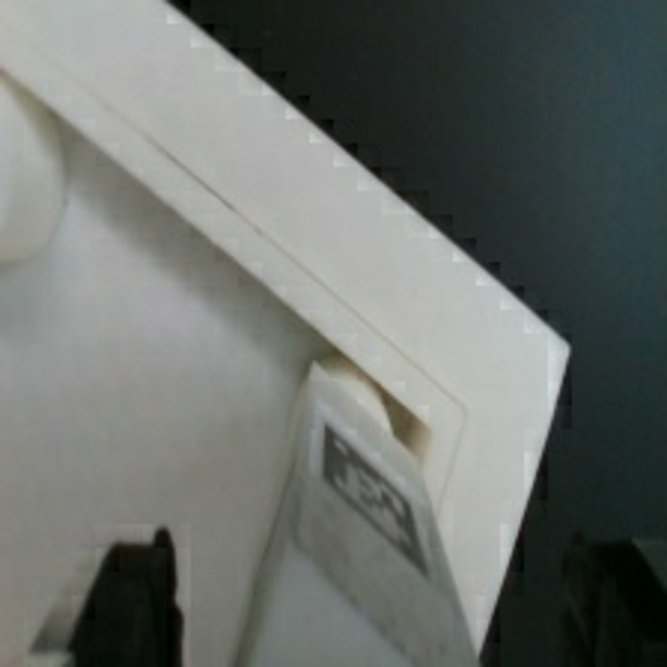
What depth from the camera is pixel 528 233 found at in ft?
0.502

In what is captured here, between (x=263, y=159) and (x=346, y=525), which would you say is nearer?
(x=346, y=525)

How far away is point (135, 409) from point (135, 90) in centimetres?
6.1

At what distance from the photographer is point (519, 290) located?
154mm

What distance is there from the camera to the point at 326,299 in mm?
127

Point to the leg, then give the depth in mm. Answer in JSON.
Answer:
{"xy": [364, 507], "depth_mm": 81}

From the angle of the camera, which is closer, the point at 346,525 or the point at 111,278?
the point at 346,525

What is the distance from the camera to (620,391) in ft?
0.511

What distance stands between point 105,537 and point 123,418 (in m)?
0.024

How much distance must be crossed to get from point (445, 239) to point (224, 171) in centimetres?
6.0

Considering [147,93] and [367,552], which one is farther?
[147,93]

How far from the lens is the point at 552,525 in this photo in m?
0.159

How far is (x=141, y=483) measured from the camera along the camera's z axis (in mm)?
157

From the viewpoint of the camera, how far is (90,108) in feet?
0.409

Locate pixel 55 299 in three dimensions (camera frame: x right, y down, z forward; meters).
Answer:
(-0.092, -0.005, 0.154)

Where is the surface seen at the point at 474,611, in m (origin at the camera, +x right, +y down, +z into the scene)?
(0.038, 0.044, 0.131)

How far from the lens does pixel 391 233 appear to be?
0.410 feet

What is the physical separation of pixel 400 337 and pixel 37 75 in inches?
4.10
